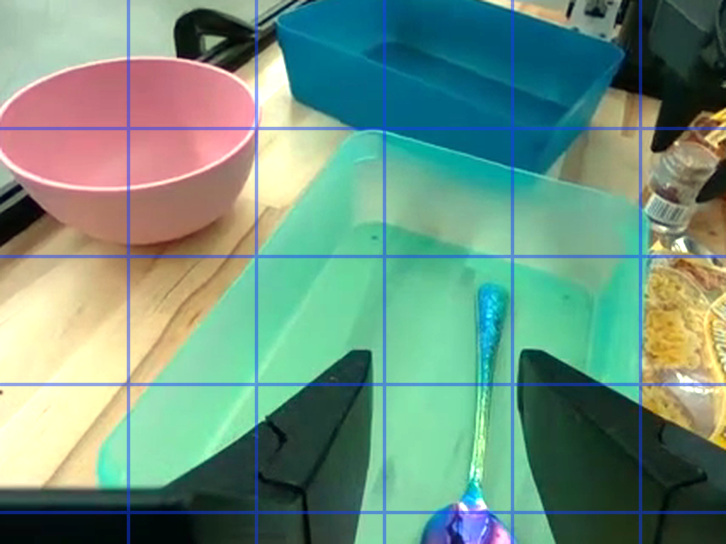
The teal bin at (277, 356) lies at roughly 30.5 cm from the camera.
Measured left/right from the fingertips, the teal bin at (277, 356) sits 7.8 cm to the left.
